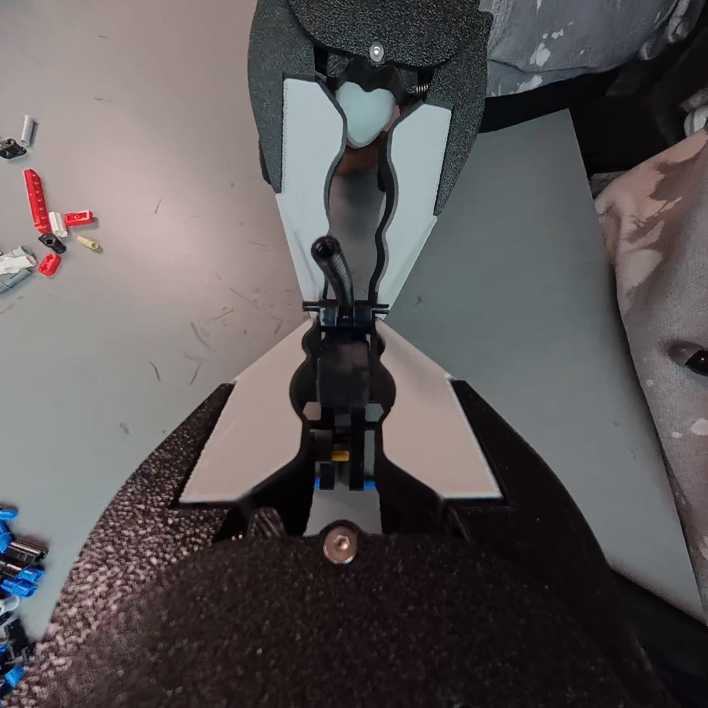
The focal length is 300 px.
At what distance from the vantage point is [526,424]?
178mm

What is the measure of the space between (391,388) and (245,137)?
0.807 feet

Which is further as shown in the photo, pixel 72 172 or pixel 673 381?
pixel 72 172

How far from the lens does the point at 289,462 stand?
0.228 ft

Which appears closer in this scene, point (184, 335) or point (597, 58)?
point (184, 335)

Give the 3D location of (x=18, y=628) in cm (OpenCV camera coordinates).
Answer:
(-16.1, 13.2, 14.3)

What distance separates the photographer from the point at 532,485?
66 mm

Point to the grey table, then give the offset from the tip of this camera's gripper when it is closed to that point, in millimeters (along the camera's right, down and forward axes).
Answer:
(153, 364), offset (-124, 21, 31)

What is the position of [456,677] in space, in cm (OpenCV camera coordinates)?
(1.3, 4.2, 3.9)

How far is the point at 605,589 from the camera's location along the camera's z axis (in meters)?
0.05

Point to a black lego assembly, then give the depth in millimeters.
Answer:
[343, 375], 127 millimeters

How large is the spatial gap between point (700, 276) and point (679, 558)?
150mm

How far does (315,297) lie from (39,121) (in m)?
0.29

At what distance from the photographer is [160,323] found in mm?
191

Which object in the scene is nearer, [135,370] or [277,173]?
[277,173]

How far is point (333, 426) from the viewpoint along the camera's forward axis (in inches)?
5.39

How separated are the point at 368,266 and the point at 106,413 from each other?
185 millimetres

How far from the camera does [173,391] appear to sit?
17.9cm

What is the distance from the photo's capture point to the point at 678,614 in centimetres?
14.0
